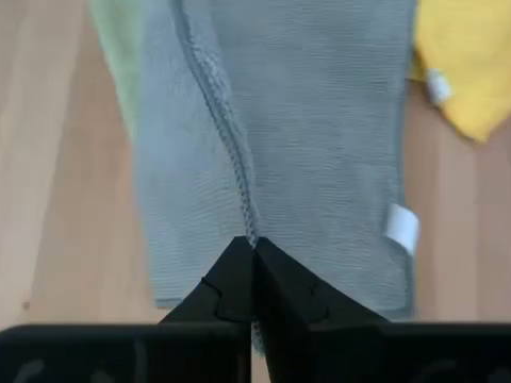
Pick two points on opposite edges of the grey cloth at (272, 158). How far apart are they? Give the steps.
True size: about 17.1 cm
Endpoints: (137, 157), (399, 159)
Apparent size = sqrt((399 - 137)^2 + (159 - 157)^2) = 262 px
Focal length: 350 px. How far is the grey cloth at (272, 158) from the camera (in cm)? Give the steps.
Depth = focal length * true size / apparent size = 350 * 17.1 / 262 = 22.8 cm
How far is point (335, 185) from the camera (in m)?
0.218
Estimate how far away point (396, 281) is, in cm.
20.8
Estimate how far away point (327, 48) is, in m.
0.229
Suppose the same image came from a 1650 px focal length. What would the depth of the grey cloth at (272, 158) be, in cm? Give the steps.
Depth = focal length * true size / apparent size = 1650 * 17.1 / 262 = 107.7 cm
